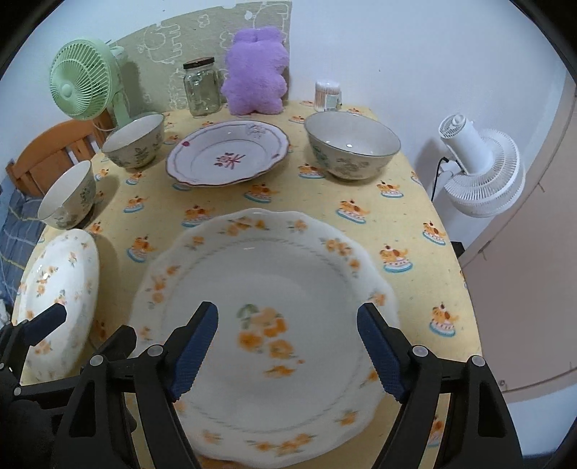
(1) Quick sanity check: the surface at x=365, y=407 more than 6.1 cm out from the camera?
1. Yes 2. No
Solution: 1
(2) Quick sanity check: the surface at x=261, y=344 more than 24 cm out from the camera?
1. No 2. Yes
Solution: 1
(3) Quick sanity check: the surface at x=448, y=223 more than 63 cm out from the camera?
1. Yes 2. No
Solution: 1
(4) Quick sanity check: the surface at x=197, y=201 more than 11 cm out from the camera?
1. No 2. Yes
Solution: 2
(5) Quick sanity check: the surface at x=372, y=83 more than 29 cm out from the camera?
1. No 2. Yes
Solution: 2
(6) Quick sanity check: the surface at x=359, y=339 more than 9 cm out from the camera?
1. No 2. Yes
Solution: 2
